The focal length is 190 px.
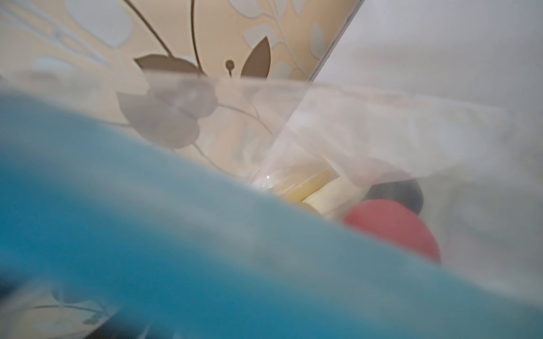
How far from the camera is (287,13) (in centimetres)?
38.2

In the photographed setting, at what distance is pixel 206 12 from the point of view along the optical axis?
0.31 meters

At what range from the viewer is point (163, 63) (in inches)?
12.13

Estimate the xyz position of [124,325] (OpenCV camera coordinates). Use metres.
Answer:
(-0.051, 0.050, 0.063)

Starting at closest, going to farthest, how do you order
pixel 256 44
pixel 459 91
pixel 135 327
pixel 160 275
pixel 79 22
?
pixel 135 327 < pixel 160 275 < pixel 459 91 < pixel 79 22 < pixel 256 44

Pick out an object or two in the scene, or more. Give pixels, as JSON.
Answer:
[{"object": "blue strip", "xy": [147, 234]}]

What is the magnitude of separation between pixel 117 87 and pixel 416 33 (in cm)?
45.8

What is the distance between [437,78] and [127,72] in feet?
1.44

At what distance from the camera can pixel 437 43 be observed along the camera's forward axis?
260 mm

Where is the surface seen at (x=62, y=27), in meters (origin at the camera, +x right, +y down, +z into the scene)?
(-0.272, -0.161, 0.239)

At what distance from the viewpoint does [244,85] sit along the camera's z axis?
14.92 inches

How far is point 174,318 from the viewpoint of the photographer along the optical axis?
79mm

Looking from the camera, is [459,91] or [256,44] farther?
[256,44]

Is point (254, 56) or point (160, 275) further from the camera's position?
point (254, 56)

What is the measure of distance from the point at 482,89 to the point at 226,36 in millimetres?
371

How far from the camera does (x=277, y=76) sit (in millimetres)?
428

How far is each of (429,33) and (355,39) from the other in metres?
0.12

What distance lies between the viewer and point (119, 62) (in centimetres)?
28.0
